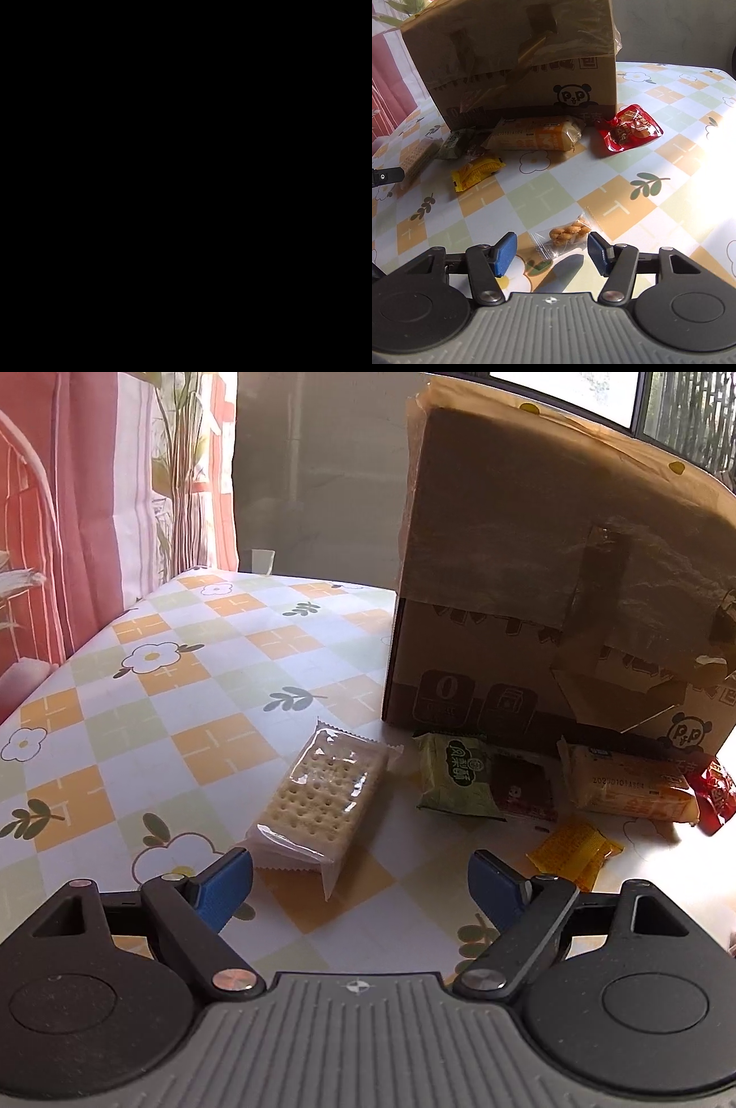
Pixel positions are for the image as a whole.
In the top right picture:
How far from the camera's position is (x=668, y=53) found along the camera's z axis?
1201 mm

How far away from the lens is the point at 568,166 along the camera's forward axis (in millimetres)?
237

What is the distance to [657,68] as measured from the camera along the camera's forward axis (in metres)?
0.385

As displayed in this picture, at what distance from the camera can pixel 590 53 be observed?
19.5 centimetres

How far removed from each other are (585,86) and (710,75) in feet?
1.255

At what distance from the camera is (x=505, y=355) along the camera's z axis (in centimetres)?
3.4

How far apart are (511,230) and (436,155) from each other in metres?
0.193

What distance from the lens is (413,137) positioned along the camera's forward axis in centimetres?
39.0

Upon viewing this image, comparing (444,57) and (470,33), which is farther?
(444,57)

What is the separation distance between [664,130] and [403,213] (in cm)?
38.3

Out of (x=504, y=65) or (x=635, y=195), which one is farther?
(x=504, y=65)

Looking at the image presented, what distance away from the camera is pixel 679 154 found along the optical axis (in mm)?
215

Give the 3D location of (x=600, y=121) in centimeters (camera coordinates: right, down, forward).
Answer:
(6.0, -7.8, 25.7)

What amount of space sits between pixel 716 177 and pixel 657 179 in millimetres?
76

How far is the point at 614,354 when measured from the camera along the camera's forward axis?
0.034m

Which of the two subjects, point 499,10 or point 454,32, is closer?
point 499,10

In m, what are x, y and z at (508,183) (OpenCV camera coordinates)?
(-0.053, 0.001, 0.238)
